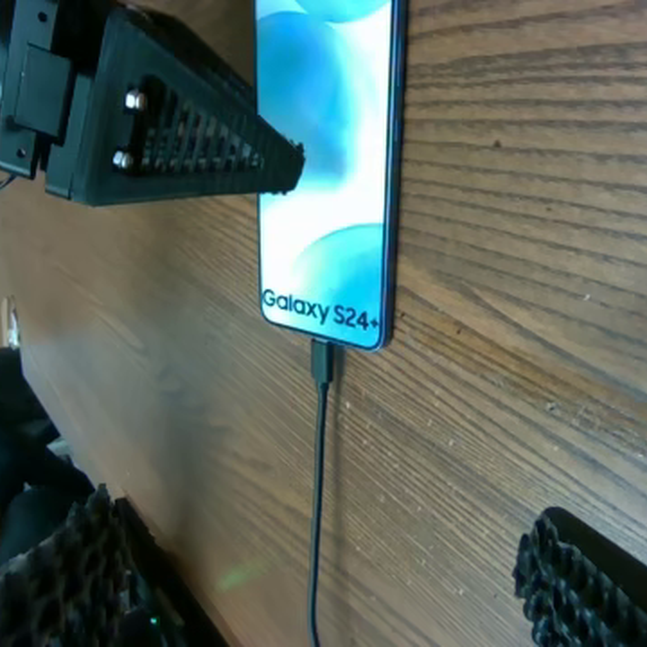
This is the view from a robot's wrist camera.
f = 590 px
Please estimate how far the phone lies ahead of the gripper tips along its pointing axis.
approximately 7.7 inches

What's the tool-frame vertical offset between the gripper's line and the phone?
up 3.0 inches

